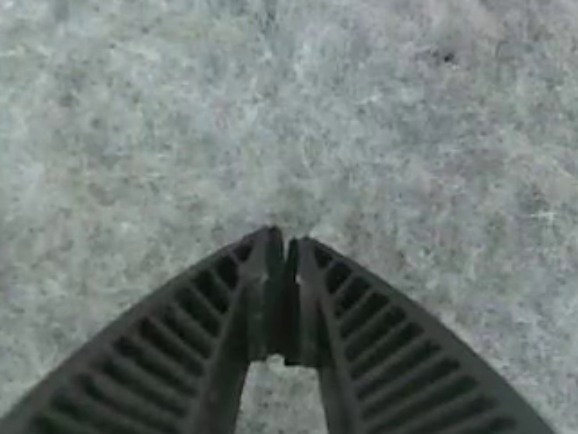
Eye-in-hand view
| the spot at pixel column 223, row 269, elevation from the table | 1.9 cm. |
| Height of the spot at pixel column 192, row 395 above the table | 4.3 cm. |
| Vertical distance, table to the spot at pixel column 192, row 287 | 2.5 cm. |
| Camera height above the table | 14.2 cm. |
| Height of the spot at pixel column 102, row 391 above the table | 4.3 cm. |
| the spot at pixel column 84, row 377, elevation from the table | 4.1 cm. |
